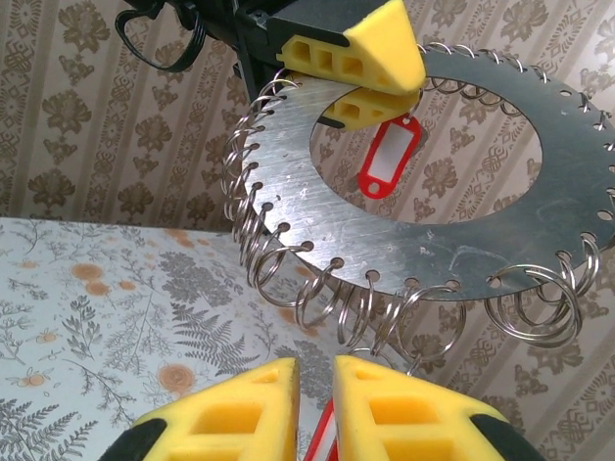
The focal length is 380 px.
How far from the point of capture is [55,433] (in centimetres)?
32.3

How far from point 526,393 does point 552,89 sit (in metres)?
0.536

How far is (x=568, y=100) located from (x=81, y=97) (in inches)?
26.89

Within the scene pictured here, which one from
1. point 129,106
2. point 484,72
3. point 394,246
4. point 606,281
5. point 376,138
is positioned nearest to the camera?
point 394,246

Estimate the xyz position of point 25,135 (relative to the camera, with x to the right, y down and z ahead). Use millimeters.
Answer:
(-442, -149, 599)

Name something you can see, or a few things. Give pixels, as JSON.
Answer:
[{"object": "red key", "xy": [324, 439]}, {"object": "split rings", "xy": [324, 293]}]

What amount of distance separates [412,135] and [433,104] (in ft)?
1.852

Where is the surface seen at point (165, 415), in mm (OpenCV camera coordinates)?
(-24, 32, 65)

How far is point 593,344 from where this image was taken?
49.5cm

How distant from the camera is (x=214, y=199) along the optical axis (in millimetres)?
870

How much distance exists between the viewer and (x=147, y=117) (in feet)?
2.279

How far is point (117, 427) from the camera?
349 millimetres

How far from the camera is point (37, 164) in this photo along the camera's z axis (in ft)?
2.060

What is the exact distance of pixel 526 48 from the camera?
0.568 m

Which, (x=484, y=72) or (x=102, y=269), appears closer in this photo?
(x=484, y=72)

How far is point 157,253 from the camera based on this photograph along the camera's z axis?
2.097 feet

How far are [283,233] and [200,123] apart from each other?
700mm

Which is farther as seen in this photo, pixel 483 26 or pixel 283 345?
pixel 483 26
